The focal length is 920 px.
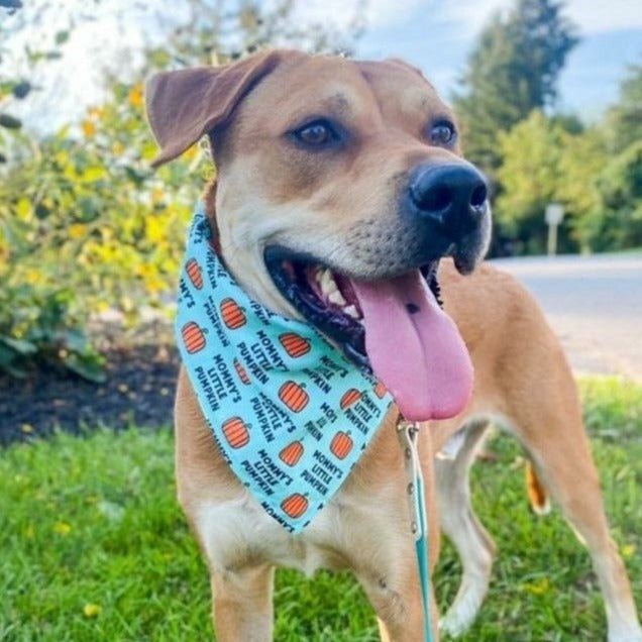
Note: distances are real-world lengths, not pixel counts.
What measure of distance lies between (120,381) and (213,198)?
4467 mm

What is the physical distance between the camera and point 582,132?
180 ft

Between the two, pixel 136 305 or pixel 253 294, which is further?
pixel 136 305

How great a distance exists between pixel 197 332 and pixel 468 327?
3.80 ft

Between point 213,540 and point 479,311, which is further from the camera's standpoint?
point 479,311

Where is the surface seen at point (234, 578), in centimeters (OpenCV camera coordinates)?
(-27, 81, 290)

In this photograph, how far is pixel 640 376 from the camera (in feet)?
28.4

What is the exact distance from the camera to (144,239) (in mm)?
7469

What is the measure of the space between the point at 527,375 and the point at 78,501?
2319 mm

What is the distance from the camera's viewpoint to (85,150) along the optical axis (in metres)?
6.24

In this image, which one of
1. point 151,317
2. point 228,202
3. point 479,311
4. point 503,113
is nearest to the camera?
point 228,202

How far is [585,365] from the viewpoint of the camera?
30.4ft

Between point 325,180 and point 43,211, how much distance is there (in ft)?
14.1

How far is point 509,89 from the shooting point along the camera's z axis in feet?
211

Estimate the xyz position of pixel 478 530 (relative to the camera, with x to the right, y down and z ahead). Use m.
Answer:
(0.70, 0.93, 4.10)

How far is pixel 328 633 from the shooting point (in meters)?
3.42

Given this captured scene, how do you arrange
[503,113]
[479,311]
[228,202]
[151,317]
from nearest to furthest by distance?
[228,202] → [479,311] → [151,317] → [503,113]

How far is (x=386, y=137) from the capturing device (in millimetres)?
2578

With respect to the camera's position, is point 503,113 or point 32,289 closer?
point 32,289

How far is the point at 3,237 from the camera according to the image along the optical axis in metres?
6.21

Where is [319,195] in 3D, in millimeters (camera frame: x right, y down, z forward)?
(-4, -339, 2482)

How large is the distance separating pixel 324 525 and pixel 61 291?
4.65 metres

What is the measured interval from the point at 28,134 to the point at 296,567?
179 inches
